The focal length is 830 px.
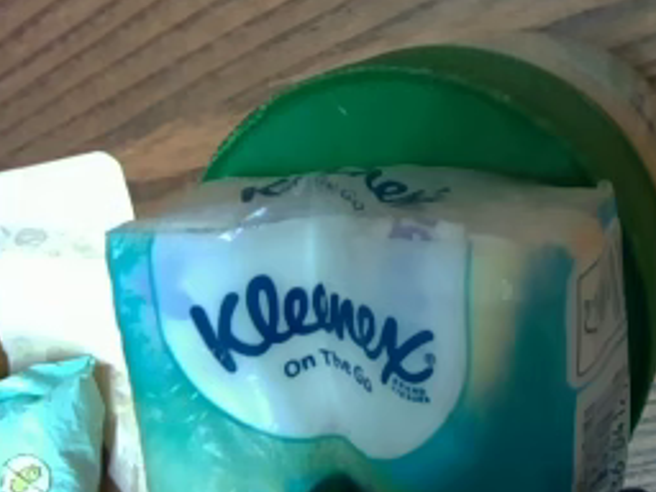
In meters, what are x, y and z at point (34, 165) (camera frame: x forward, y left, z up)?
(0.240, 0.075, 0.022)

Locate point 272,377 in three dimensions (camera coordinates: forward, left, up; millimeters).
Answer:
(90, 5, -14)

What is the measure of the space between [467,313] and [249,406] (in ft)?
0.090

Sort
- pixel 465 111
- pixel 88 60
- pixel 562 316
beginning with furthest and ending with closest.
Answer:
pixel 88 60 > pixel 465 111 > pixel 562 316

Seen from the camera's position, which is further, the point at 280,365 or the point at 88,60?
the point at 88,60

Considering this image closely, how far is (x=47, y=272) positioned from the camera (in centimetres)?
24.0

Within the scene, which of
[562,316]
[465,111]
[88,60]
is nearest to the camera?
[562,316]

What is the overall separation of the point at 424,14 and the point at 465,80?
0.088 meters

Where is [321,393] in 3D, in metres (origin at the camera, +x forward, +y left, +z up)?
(0.087, 0.000, -0.015)

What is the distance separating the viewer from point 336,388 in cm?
8.6

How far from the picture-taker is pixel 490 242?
0.076 m

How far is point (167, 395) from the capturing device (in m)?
0.097

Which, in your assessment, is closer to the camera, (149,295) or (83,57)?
(149,295)

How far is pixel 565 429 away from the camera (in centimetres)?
8.0

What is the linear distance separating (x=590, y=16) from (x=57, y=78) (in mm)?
137

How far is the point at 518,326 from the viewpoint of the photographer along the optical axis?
0.077 m

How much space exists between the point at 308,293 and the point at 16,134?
0.177m

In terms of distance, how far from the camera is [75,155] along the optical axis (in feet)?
0.767

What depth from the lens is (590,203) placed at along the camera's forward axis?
0.085 metres

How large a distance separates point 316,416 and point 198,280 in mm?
19

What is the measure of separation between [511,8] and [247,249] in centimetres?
10.9

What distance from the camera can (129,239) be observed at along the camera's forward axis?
9.4 centimetres
